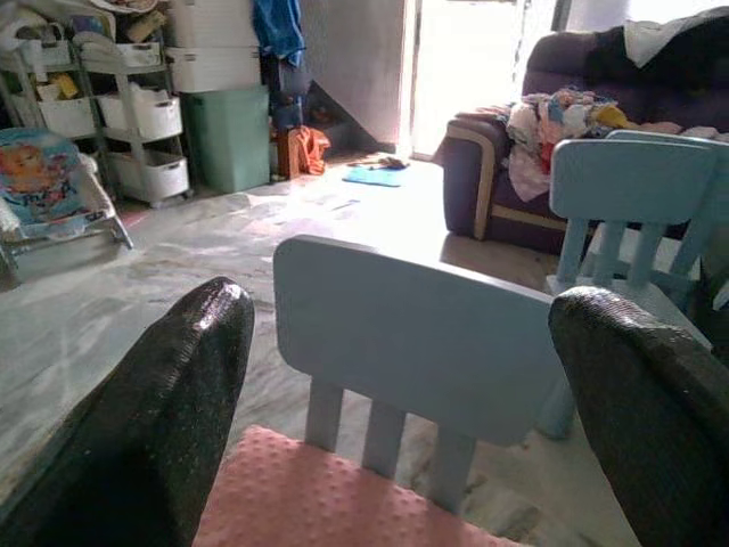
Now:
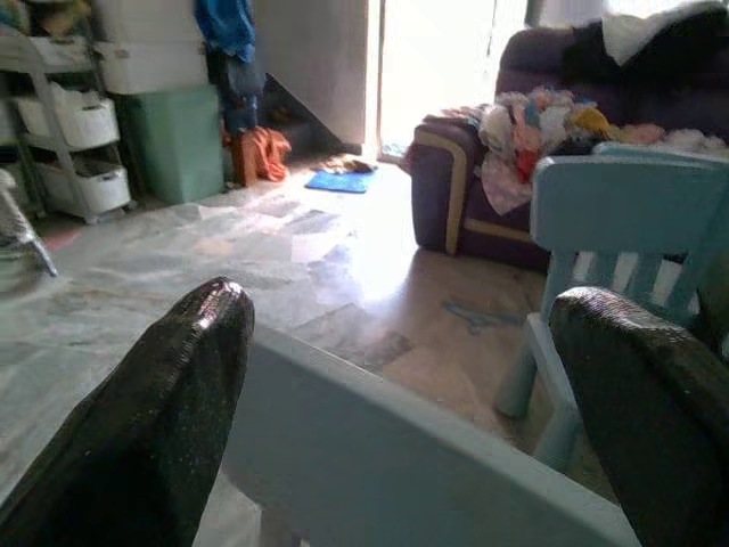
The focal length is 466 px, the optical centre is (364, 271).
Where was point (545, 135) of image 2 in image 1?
[567, 129]
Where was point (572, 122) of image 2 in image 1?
[593, 118]
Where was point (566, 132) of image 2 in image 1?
[587, 127]
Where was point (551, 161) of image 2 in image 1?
[565, 142]
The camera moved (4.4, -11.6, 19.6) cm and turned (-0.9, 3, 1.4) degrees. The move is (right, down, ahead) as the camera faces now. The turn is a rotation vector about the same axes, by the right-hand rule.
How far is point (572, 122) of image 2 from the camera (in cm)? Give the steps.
In image 1: (593, 118)
Lens distortion: small
Without the rotation = (593, 118) rotated by (0.9, -3, -1.4) degrees = (561, 108)
Parallax in y = 108 - 122 = -14 px
Pixels from centre = 108 - 271 = -163 px
Depth = (focal length * move down - pixels from centre * move ahead) / parallax = (466 * (-11.6) - (-163) * 19.6) / (-14) = (-5405.6 - (-3194.8)) / (-14) = -2210.8 / (-14) = 157.9 cm
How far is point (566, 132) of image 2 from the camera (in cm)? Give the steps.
In image 1: (587, 127)
Lens distortion: small
Without the rotation = (587, 127) rotated by (0.9, -3, -1.4) degrees = (555, 117)
Parallax in y = 117 - 132 = -15 px
Pixels from centre = 117 - 271 = -154 px
Depth = (focal length * move down - pixels from centre * move ahead) / parallax = (466 * (-11.6) - (-154) * 19.6) / (-15) = (-5405.6 - (-3018.4)) / (-15) = -2387.2 / (-15) = 159.1 cm
